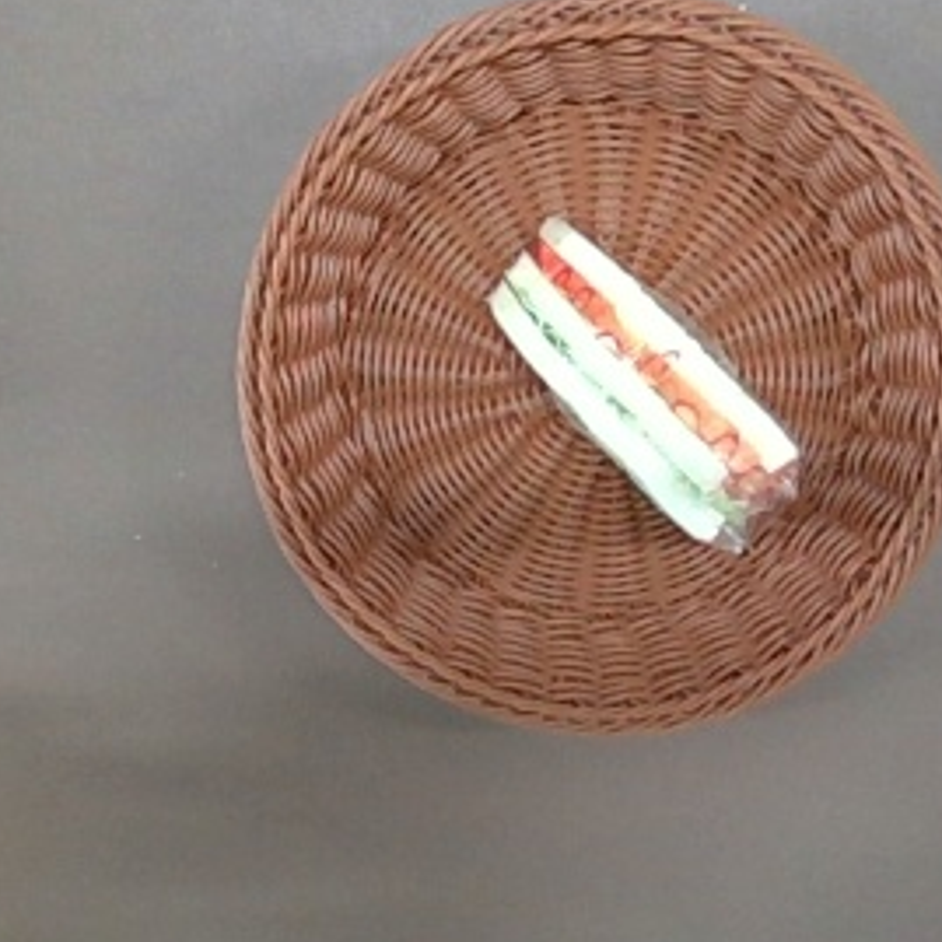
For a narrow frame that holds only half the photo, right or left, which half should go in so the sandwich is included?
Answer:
right
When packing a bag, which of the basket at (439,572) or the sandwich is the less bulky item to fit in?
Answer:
the sandwich
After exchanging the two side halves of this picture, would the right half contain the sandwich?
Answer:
no
